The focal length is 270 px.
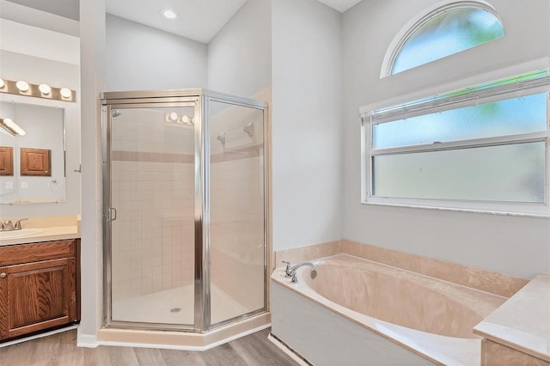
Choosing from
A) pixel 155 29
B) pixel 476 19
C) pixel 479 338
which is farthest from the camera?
pixel 155 29

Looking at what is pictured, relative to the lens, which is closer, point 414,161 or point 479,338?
point 479,338

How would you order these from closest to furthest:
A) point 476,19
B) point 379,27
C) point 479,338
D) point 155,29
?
point 479,338 → point 476,19 → point 379,27 → point 155,29

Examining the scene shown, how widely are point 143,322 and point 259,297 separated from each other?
95cm

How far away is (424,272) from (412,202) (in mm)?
569

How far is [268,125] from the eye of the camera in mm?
2355

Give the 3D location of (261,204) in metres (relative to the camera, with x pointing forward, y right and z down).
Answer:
(2.39, -0.12, 0.20)

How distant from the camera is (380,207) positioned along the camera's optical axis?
2441 millimetres

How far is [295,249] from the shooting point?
8.04 feet

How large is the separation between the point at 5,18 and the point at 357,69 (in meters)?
3.04

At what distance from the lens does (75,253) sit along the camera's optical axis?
227 cm

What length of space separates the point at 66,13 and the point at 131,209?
1.69 meters

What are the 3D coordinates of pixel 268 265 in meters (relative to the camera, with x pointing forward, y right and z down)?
(2.38, -0.06, 0.74)

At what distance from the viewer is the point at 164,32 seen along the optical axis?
3.16 meters

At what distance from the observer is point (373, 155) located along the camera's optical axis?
2561mm

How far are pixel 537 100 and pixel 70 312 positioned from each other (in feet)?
12.4

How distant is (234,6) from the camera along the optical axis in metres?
2.70

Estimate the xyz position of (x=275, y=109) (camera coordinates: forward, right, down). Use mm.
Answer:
(2330, 4, -643)

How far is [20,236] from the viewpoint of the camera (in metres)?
2.11

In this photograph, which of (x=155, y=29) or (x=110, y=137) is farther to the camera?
(x=155, y=29)

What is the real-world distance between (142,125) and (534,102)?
2.80 metres

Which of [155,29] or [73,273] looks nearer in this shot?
[73,273]

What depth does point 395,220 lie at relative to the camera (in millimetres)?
2316
